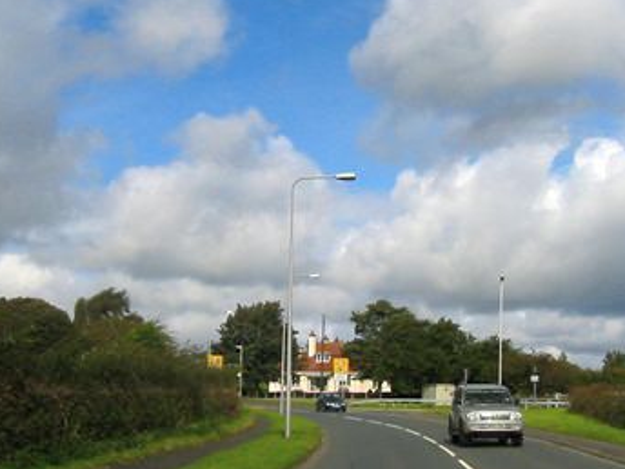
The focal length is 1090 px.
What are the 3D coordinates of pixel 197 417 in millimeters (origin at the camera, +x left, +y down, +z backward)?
(4495, 7125, -42432)

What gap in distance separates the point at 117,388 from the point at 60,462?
7078mm

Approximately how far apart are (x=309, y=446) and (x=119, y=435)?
6.69 m

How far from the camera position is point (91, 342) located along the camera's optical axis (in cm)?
3314

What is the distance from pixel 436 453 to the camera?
3233 cm

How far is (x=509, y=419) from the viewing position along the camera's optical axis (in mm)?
36380

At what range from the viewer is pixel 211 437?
125 feet

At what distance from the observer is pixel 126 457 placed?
2681 centimetres

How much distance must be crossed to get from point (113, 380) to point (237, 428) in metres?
15.8

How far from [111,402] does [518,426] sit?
46.9ft

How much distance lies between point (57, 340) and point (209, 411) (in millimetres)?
17990

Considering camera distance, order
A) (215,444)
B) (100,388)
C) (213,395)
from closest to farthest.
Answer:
(100,388) → (215,444) → (213,395)

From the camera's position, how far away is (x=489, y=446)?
122ft

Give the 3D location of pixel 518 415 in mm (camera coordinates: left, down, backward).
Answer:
(-6910, 6060, -36255)

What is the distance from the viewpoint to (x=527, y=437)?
4351 centimetres

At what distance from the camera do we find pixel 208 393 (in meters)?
46.6

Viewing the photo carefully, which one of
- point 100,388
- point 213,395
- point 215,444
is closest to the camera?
point 100,388

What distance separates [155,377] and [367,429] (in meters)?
15.9

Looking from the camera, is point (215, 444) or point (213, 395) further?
point (213, 395)

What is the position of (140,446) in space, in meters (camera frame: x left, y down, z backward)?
(4.72, 5.83, -29.95)

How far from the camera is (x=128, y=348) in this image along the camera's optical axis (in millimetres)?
36949

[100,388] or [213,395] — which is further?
[213,395]
